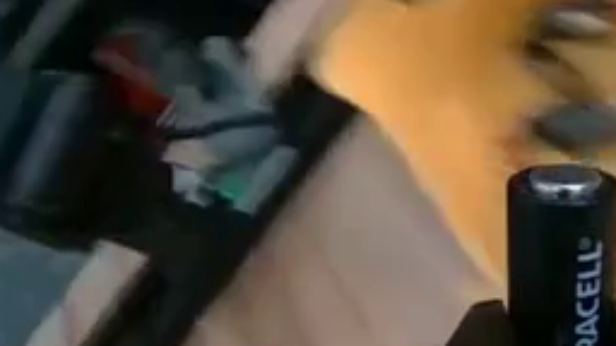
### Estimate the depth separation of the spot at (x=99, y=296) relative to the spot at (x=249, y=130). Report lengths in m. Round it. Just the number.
0.13

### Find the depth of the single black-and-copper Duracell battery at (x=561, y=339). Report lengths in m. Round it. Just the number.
0.09

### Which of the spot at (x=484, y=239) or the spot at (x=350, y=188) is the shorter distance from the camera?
spot at (x=484, y=239)

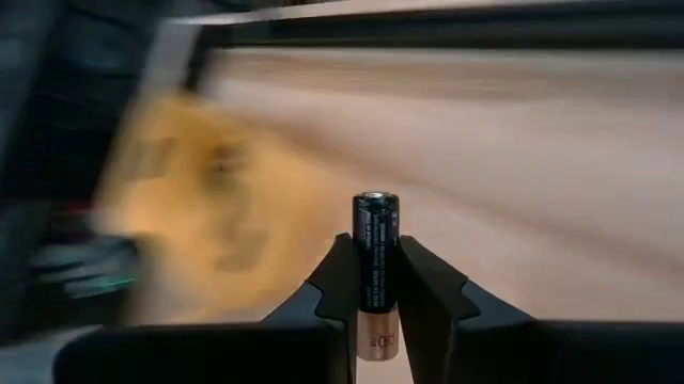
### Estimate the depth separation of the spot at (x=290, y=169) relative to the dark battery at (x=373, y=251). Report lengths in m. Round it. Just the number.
0.17

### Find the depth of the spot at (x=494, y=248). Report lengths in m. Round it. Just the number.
0.18

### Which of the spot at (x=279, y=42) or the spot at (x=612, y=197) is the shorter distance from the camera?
spot at (x=612, y=197)

